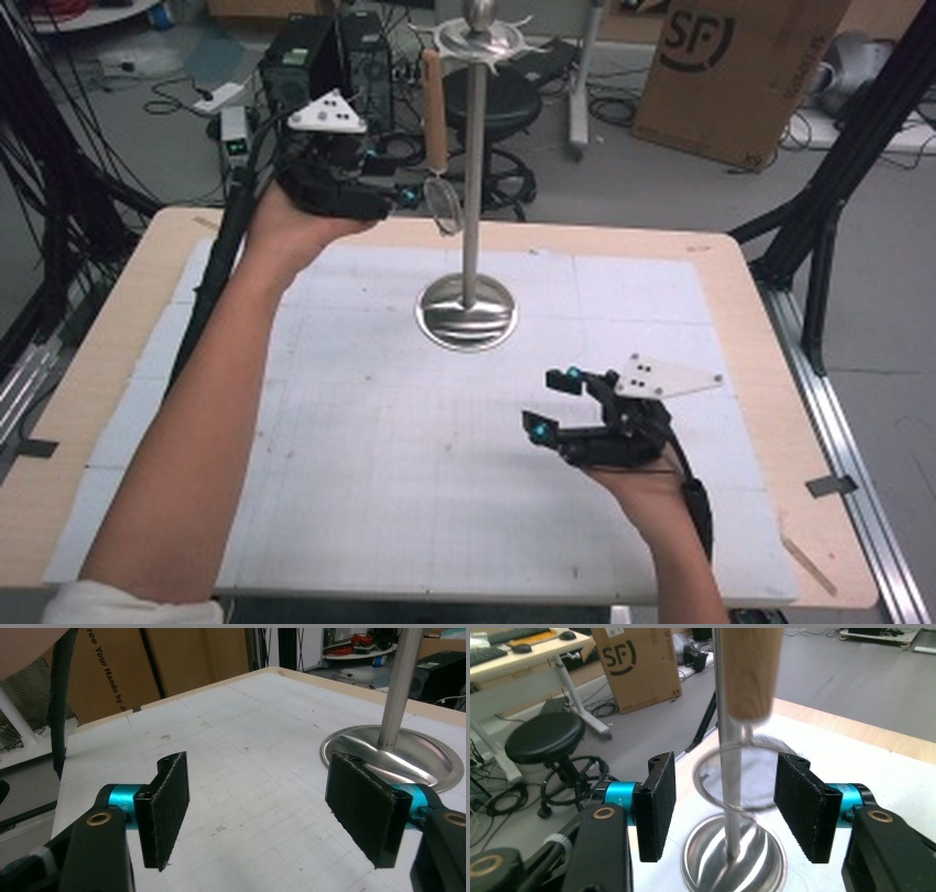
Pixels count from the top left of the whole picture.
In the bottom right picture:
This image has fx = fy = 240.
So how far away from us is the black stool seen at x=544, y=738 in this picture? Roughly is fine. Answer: Estimated at 37in.
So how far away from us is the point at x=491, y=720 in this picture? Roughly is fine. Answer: Estimated at 77in.
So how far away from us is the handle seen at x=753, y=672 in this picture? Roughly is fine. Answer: Estimated at 6in.
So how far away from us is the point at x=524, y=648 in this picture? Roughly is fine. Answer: Estimated at 45in.
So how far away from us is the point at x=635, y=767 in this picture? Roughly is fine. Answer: Estimated at 56in.
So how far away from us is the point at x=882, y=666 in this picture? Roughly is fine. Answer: Estimated at 85in.
